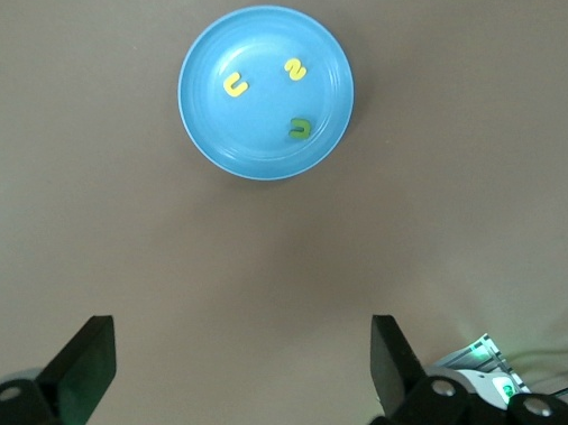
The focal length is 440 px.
Could you tell me the width of the blue plate? Use cm. 19.7 cm
Quick one: depth of the blue plate? Use cm. 50.5 cm
